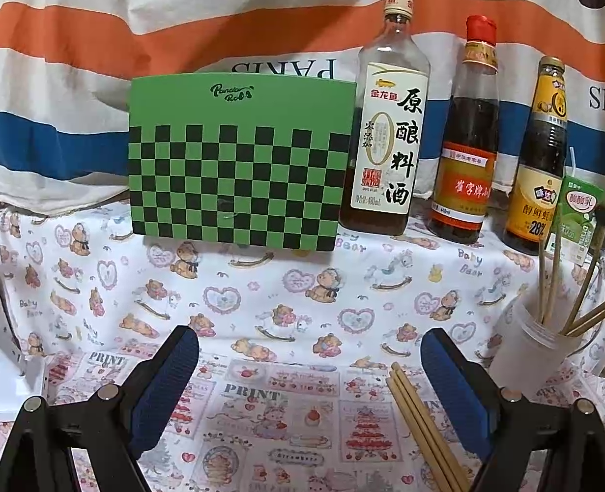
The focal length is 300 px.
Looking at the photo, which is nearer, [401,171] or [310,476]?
[310,476]

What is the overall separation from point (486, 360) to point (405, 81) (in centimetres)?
33.7

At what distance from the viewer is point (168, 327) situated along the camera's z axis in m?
0.29

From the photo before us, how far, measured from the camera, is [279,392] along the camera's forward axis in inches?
10.45

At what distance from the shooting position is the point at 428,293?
0.905 feet

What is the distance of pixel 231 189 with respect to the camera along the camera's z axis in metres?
0.21

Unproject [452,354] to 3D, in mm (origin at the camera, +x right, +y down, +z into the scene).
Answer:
(49, 36, 86)

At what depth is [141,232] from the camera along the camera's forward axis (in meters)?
0.23

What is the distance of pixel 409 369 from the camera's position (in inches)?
12.14

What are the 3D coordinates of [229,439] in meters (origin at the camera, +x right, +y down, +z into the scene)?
(-0.060, 0.159, 0.206)

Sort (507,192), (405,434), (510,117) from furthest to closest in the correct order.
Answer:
1. (507,192)
2. (510,117)
3. (405,434)

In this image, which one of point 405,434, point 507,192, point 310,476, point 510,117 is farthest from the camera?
point 507,192

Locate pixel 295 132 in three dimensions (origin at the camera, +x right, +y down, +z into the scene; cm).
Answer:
(-0.5, -7.9, 19.9)

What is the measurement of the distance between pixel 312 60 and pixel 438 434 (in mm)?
413

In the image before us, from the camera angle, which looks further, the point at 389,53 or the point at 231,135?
the point at 389,53

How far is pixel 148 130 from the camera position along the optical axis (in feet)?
0.64

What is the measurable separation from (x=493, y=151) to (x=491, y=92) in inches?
2.57

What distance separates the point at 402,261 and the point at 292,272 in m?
0.10

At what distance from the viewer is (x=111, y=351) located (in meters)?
0.28

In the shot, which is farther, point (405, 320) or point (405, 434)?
point (405, 320)

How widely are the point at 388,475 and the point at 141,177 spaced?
306mm

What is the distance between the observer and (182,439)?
0.20 meters

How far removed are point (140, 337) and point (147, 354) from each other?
2.4cm
